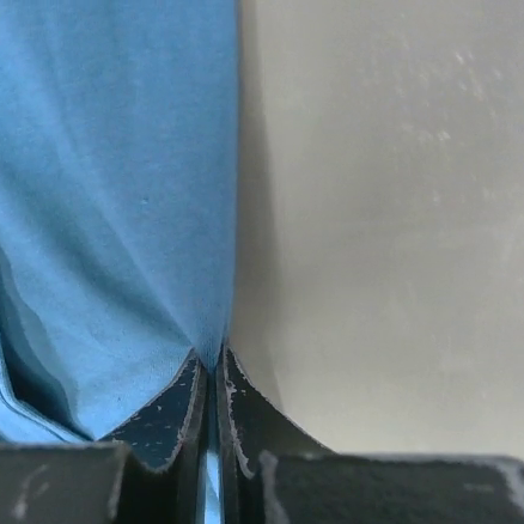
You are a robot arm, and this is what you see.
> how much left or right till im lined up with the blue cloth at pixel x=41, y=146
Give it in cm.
Should be 5 centimetres left.
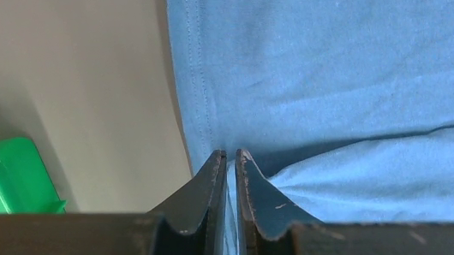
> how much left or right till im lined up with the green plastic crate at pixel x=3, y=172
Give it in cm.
Should be 12 centimetres left.
